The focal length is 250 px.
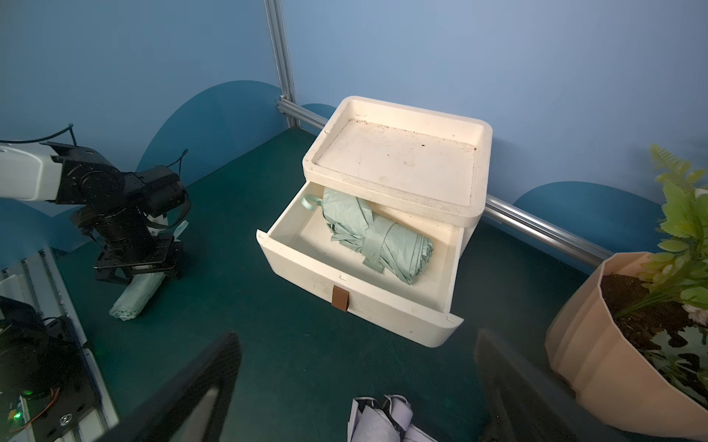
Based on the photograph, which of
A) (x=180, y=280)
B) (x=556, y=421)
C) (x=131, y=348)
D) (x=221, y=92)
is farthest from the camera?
(x=221, y=92)

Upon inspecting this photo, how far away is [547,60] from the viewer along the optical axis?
1.351 feet

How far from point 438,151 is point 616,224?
1.206 ft

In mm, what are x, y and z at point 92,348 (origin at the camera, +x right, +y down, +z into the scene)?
(-482, 237, 457)

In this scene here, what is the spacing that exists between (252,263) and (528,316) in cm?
59.5

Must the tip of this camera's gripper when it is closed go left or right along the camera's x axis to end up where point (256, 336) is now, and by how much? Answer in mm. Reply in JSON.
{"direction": "left", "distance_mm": 188}

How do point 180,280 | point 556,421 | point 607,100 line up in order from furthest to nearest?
point 180,280, point 607,100, point 556,421

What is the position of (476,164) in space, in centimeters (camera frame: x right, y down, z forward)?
(20.2, -7.2, 40.6)

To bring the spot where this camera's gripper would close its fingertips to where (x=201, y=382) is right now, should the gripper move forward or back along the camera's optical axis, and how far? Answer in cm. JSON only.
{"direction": "back", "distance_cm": 2.0}

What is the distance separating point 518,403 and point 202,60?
851 millimetres

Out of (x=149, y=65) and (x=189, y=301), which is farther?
(x=149, y=65)

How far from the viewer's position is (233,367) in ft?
0.306

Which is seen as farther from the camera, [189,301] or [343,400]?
[189,301]

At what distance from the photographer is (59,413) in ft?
1.255

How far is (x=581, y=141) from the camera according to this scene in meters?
0.439

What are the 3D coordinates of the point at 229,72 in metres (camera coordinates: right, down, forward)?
(-0.362, -0.376, 0.720)

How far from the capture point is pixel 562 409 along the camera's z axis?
0.062 m

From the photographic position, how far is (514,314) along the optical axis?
1.624 feet

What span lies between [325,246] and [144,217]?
31.8 cm

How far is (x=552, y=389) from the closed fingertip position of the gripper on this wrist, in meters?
0.056

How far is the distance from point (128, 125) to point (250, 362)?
0.593 metres

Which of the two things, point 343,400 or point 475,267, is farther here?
point 475,267

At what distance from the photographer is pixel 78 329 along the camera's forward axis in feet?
1.564

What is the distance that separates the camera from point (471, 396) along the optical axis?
40.8cm

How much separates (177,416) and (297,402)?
0.418 meters

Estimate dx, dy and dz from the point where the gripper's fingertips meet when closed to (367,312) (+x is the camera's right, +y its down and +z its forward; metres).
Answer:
(0.013, 0.073, 0.231)

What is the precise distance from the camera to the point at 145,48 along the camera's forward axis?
56.1cm
